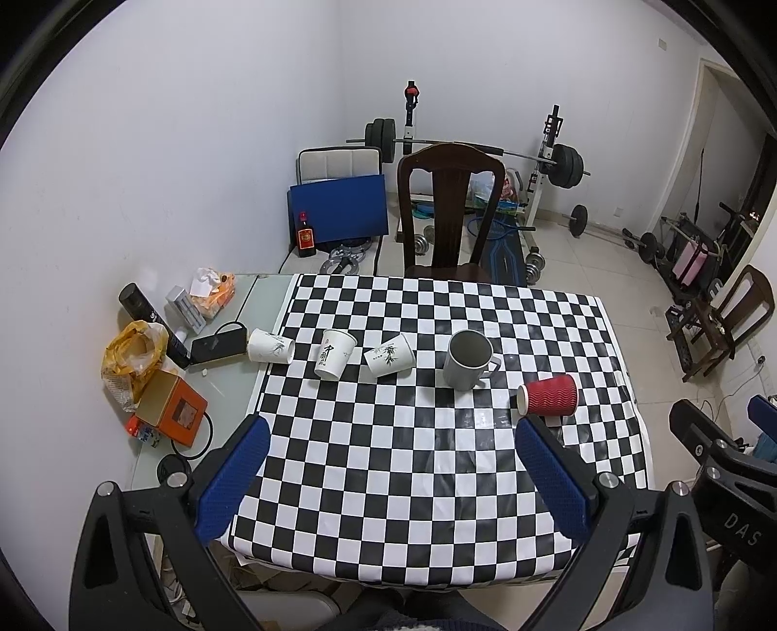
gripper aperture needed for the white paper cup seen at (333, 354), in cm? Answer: 6.2
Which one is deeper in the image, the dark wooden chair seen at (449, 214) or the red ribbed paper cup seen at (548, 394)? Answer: dark wooden chair
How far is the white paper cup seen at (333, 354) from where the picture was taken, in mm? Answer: 573
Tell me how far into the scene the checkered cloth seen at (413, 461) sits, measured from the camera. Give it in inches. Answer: 19.7
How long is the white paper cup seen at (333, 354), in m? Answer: 0.104
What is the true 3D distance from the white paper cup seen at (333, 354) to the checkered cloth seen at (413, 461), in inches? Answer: 9.9
